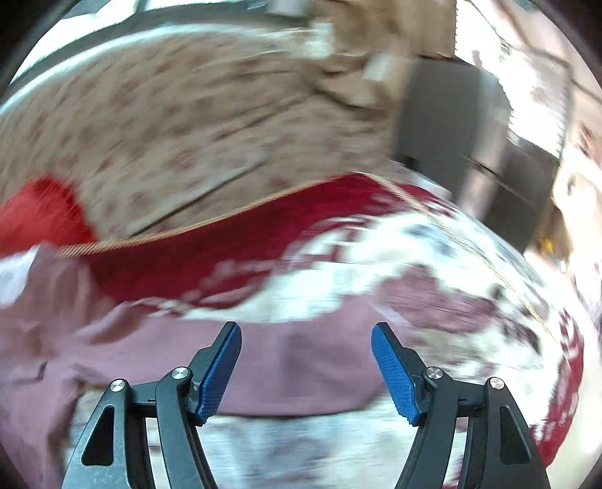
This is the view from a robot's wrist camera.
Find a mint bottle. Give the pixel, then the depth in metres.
no mint bottle in this image
Locate the outstretched sleeve and estimate the distance from the camera (metres).
(301, 361), 0.193 m
